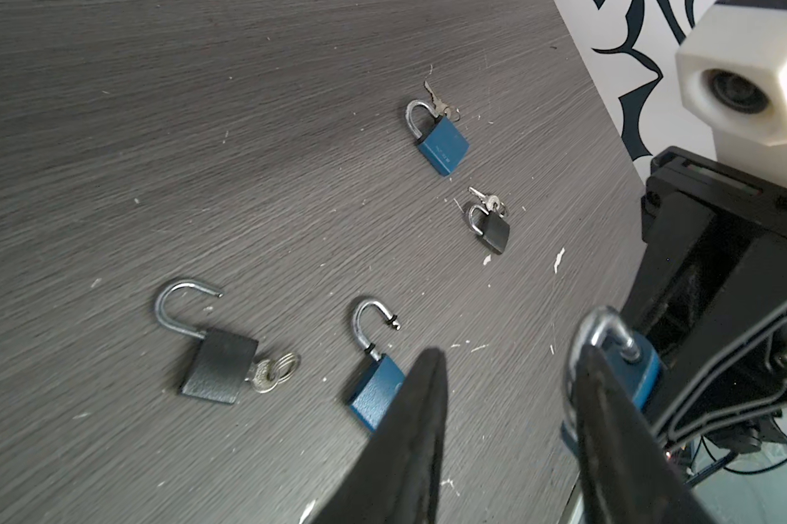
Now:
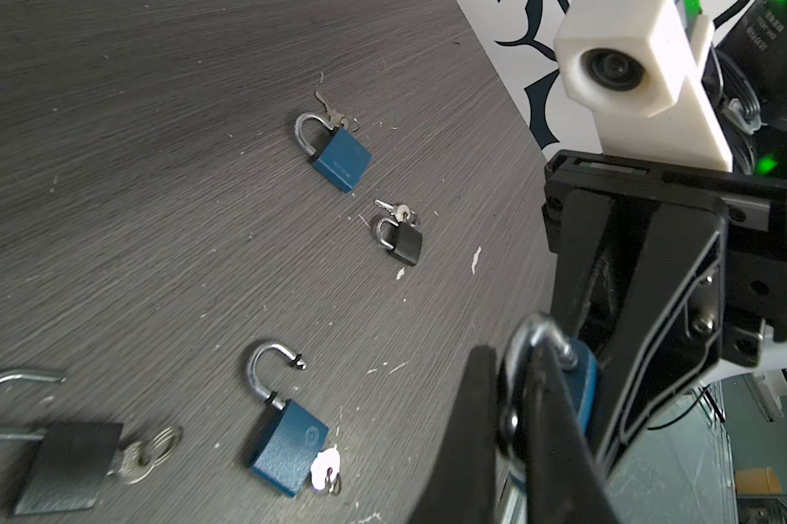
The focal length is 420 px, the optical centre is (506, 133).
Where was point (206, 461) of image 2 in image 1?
[316, 390]
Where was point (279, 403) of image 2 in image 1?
[375, 355]
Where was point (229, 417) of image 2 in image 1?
[336, 357]
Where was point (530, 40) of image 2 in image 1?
[628, 48]
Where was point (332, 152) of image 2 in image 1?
[435, 138]
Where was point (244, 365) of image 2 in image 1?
[351, 315]
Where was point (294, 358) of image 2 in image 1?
[390, 318]
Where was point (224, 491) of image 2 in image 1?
[327, 420]
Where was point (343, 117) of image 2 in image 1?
[447, 107]
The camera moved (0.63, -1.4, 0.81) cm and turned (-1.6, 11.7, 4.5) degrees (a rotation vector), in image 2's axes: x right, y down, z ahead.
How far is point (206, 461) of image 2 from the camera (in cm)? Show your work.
In image 1: (316, 390)
Lens distortion: small, but non-square pixels can throw off triangulation
Estimated depth ~ 23.8 cm
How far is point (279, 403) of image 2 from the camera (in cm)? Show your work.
In image 1: (375, 355)
Lens distortion: small, but non-square pixels can throw off triangulation
Estimated depth ~ 26.9 cm
